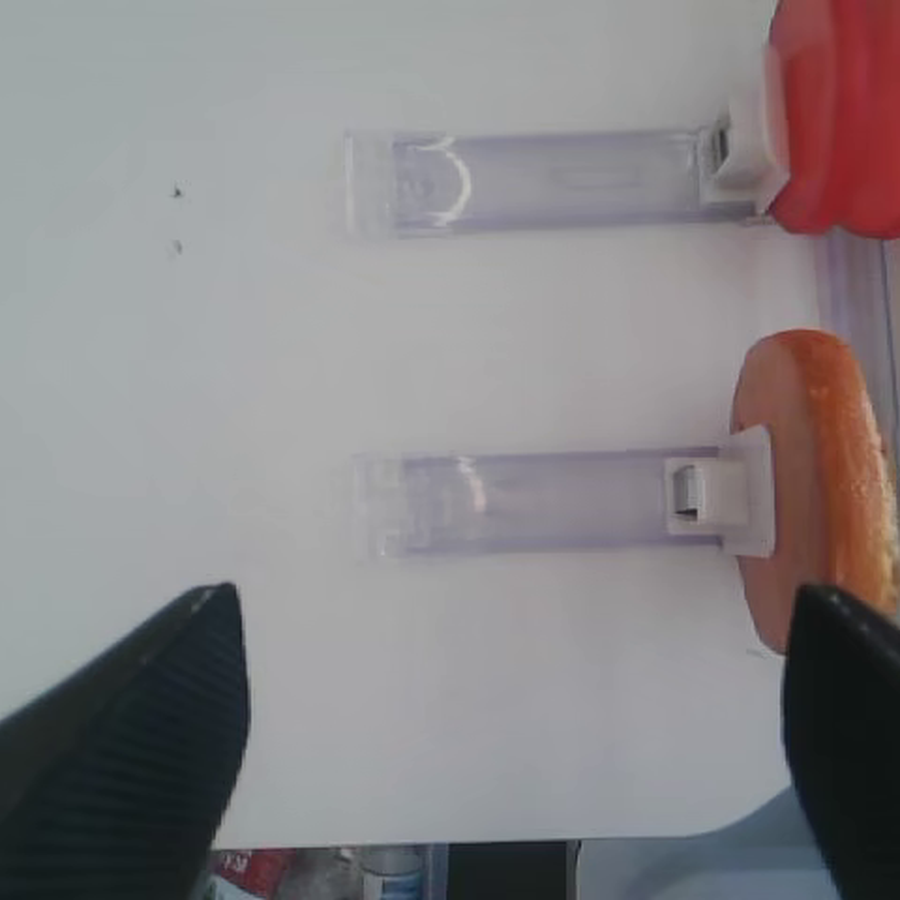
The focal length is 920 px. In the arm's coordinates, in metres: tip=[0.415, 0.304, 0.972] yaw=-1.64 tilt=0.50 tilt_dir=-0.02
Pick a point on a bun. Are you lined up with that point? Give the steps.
Bun: at (799, 389)
Where the gripper would land: (523, 561)
Gap right in the image ≈ 0.071 m
Gap up in the image ≈ 0.046 m
Image right, in the arm's axes = (cos(yaw), sin(yaw)) = (cos(-1.64), sin(-1.64)) = (-0.069, -0.998)
Image up, in the arm's axes = (-sin(yaw), cos(yaw)) = (0.998, -0.069)
Move = gap right × image right + gap up × image up = 0.071 × (-0.069, -0.998) + 0.046 × (0.998, -0.069) = (0.041, -0.074) m
New position = tip + move = (0.415, 0.304) + (0.041, -0.074) = (0.456, 0.230) m
Distance to move = √(0.041² + (-0.074)²) = 0.085 m
Lined up (within 0.02 m)? 0.085 ≥ 0.02, so no
